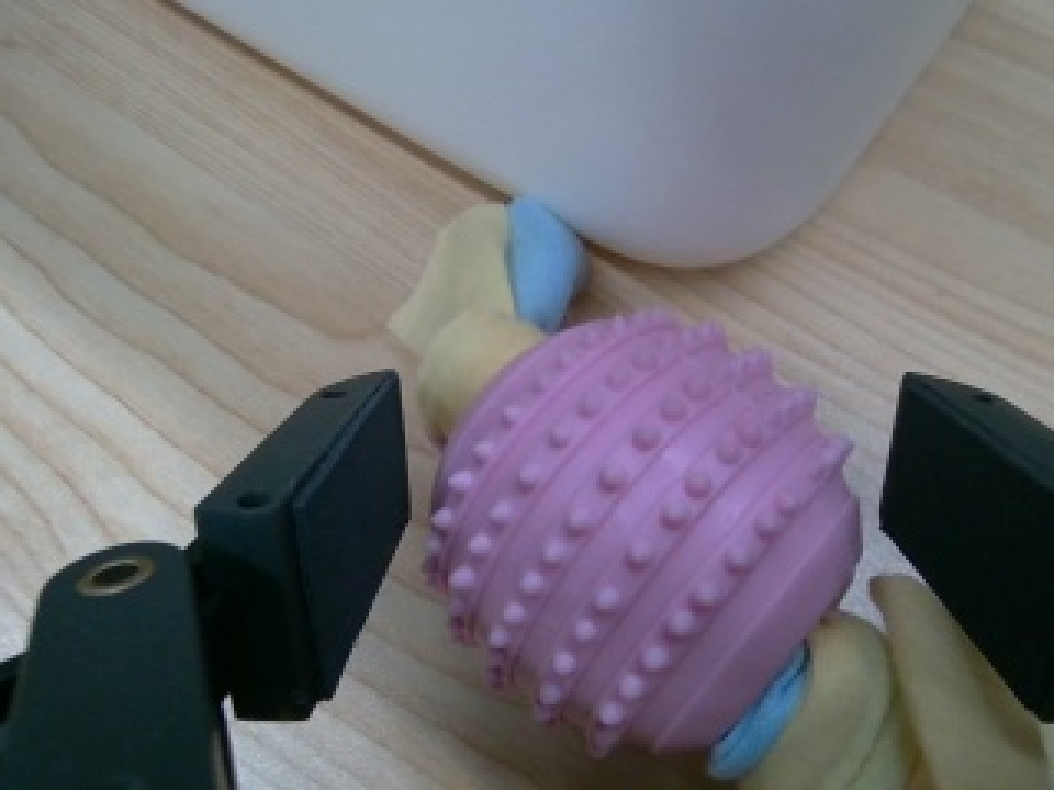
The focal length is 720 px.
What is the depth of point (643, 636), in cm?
6.8
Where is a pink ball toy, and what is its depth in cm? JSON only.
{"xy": [643, 534], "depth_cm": 6.7}
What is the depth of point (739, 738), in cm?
7.4
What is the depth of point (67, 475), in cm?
12.9
